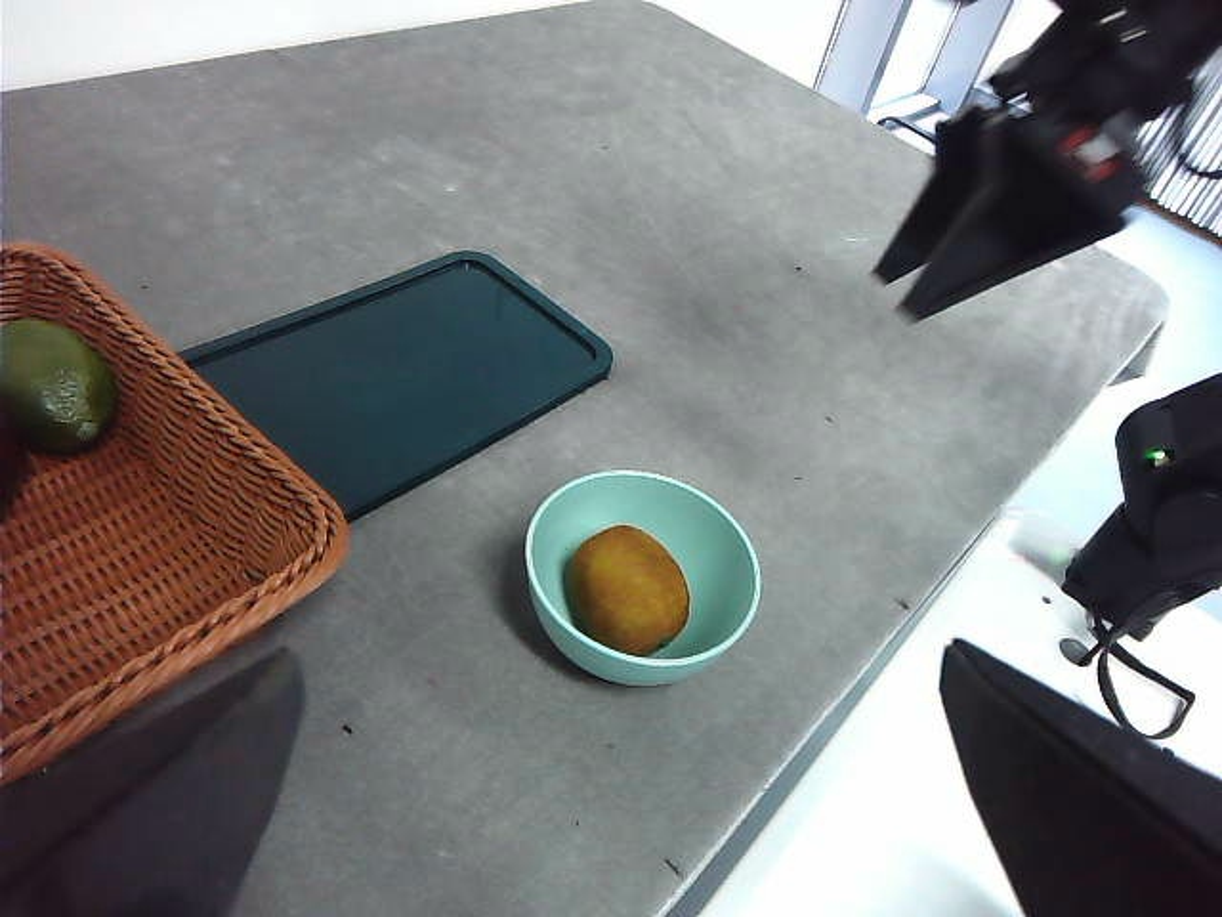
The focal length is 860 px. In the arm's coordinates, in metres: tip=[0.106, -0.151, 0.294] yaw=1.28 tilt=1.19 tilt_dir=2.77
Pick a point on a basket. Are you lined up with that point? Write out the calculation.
Basket: pixel (155, 554)
Going straight down, the gripper lands: below the image
Offset right in the image ≈ -0.186 m
Offset up in the image ≈ 0.214 m
Image right, in the arm's axes = (cos(yaw), sin(yaw)) = (cos(1.28), sin(1.28)) = (0.287, 0.958)
Image up, in the arm's axes = (-sin(yaw), cos(yaw)) = (-0.958, 0.287)
Move = offset right × image right + offset up × image up = -0.186 × (0.287, 0.958) + 0.214 × (-0.958, 0.287) = (-0.258, -0.117) m
New position = tip + move = (0.106, -0.151) + (-0.258, -0.117) = (-0.152, -0.268) m
Length of the move = √((-0.258)² + (-0.117)²) = 0.283 m
Lined up (within 0.02 m)? 0.283 ≥ 0.02, so no
